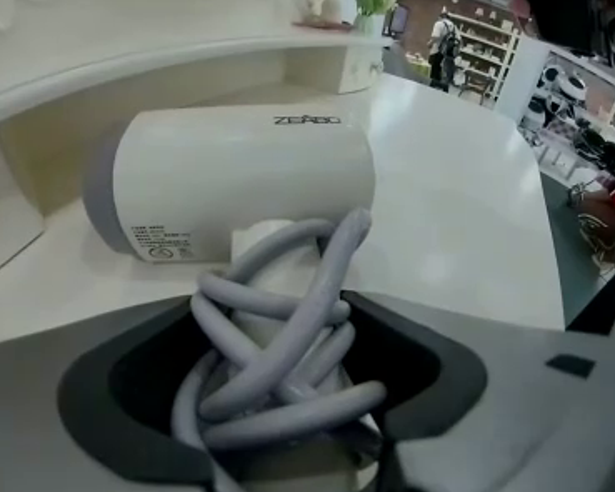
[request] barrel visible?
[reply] yes
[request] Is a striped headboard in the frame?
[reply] no
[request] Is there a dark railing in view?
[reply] no
